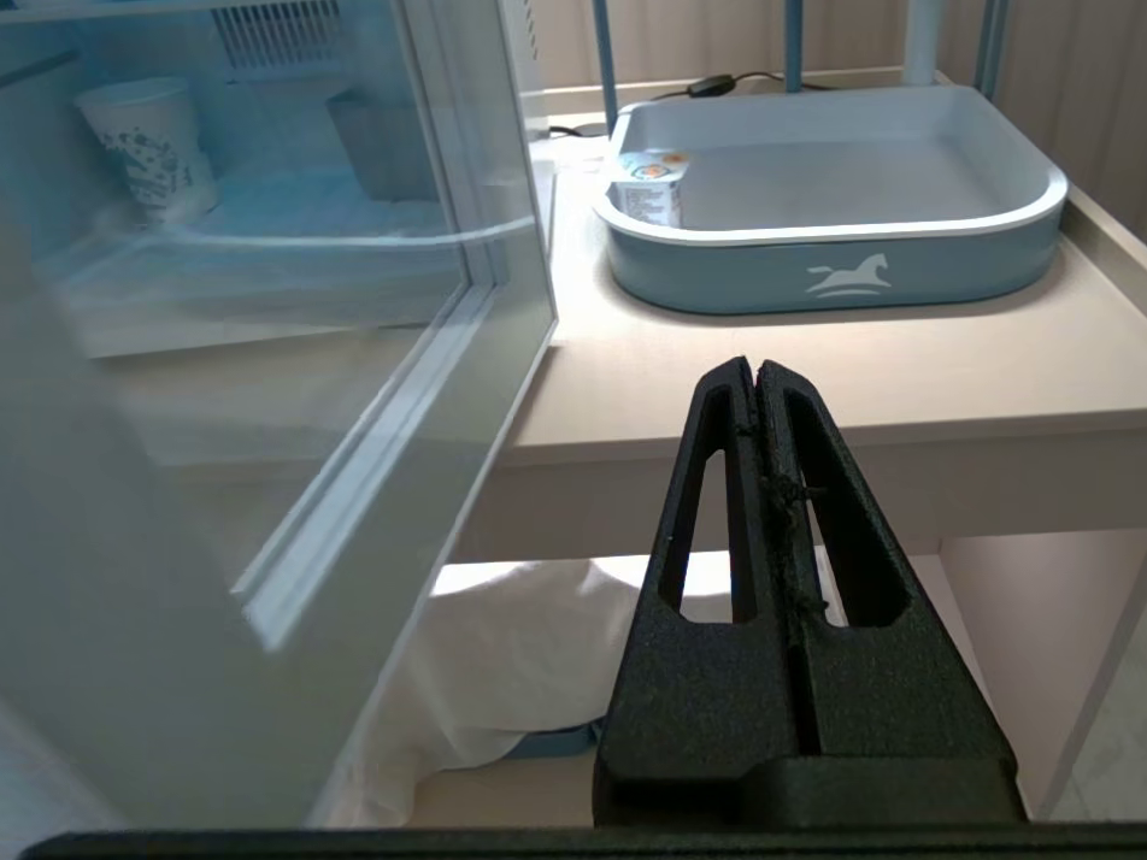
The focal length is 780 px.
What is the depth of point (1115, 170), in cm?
104.9
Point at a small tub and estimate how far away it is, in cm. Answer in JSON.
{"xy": [871, 195], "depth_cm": 69.5}
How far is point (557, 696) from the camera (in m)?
0.744
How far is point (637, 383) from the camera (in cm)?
47.6
